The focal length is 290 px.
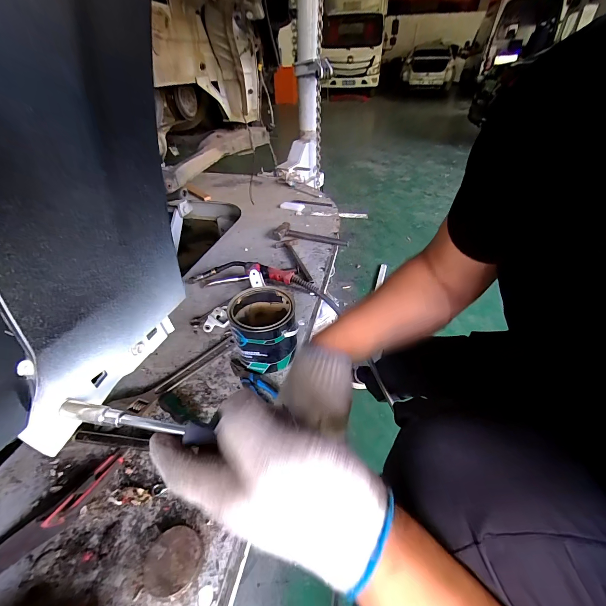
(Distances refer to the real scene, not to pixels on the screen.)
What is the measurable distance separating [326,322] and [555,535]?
128.5cm

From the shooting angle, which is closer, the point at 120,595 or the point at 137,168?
the point at 137,168

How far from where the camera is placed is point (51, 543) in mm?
467

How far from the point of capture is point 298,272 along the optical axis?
1041 mm

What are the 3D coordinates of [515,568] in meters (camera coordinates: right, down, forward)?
(0.124, 0.155, 0.169)

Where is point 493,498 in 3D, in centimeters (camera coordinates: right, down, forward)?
(11.9, 12.2, 18.1)

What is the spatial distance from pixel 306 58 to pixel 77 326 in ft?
7.603

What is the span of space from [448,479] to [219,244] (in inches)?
46.43

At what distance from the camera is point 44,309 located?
18.1 centimetres

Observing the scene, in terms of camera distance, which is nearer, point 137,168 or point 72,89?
point 72,89

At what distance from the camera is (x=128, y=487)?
20.60 inches

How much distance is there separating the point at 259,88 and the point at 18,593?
1.286 meters

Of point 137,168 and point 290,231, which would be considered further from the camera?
point 290,231

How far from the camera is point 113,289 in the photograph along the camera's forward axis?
0.727 feet

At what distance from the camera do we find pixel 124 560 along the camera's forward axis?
0.452 m

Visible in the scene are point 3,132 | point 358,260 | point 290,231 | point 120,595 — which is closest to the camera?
point 3,132

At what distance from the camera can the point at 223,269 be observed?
100.6 cm

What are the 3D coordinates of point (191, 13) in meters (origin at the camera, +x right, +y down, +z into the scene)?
(-0.294, -0.764, 0.764)

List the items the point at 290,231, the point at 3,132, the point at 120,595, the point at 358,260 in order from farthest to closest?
1. the point at 358,260
2. the point at 290,231
3. the point at 120,595
4. the point at 3,132

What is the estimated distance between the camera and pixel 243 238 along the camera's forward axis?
4.135 feet

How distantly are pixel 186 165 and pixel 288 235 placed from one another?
46.4 cm

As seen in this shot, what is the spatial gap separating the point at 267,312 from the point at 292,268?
0.318 m

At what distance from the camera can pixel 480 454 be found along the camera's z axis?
19.7 centimetres
